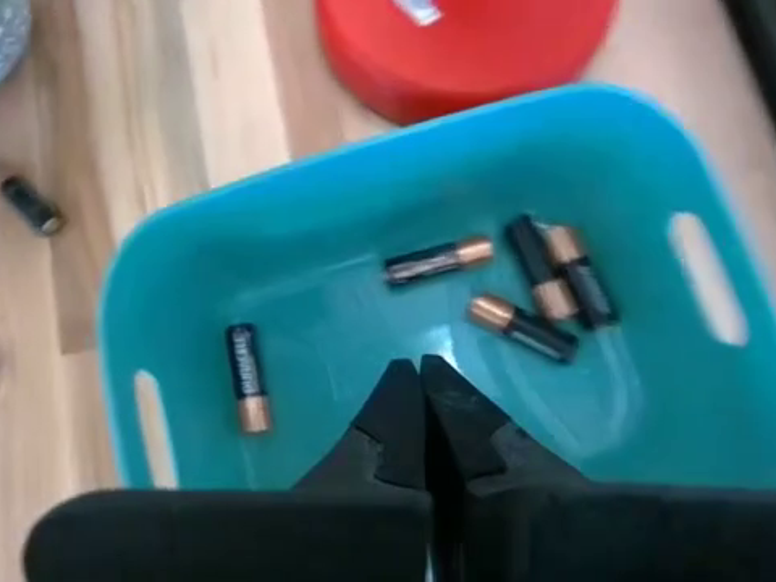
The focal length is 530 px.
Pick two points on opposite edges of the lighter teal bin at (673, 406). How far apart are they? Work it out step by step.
Real size ≈ 20.8 cm
Opposite edges: (105, 286), (763, 286)
Apparent size = 763 - 105 = 658 px
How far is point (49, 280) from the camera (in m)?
0.27
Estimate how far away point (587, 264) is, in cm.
22.7
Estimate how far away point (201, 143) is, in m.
0.27
